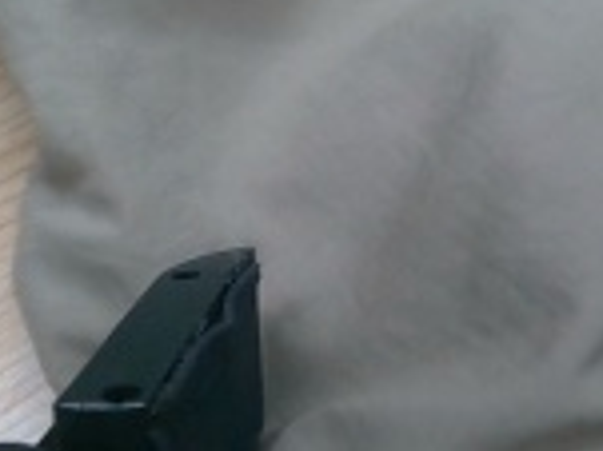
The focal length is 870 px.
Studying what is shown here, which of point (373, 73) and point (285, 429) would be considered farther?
point (373, 73)

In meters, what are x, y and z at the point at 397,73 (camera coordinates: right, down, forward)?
(0.013, -0.020, 0.117)

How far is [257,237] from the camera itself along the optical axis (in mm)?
104

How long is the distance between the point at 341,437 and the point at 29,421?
0.140 feet

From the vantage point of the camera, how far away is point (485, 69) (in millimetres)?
116

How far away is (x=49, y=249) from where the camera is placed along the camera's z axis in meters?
0.106

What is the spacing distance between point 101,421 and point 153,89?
60 mm

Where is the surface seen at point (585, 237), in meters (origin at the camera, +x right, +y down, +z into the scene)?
(0.034, 0.001, 0.099)

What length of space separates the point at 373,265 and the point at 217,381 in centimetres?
2.7

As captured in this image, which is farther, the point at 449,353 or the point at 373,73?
the point at 373,73

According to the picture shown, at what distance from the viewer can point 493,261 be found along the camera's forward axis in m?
0.099

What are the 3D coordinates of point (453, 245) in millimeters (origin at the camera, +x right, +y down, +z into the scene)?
(18, 2, 101)

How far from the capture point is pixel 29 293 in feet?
0.362

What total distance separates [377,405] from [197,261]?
0.025 meters

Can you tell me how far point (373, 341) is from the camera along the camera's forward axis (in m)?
0.097

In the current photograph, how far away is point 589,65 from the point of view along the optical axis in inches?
4.55

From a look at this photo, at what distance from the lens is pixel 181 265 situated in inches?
3.72

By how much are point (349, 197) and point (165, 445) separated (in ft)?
0.148

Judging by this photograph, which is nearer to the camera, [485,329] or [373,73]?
[485,329]

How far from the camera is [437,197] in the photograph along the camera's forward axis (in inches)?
4.12

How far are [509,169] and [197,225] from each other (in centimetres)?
3.8
